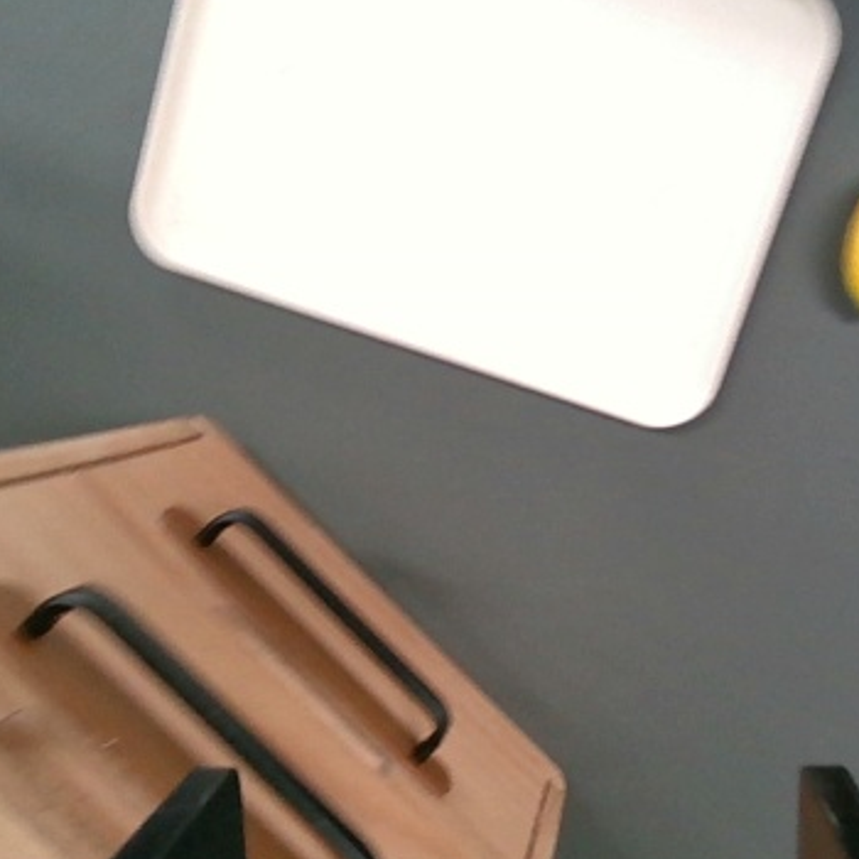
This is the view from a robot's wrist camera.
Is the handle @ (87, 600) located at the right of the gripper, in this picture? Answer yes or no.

no

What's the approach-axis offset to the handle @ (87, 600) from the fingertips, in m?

0.186 meters

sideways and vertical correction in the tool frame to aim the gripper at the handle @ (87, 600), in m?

0.168 meters to the left / 0.022 meters down

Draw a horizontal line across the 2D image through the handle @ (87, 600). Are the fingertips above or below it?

below

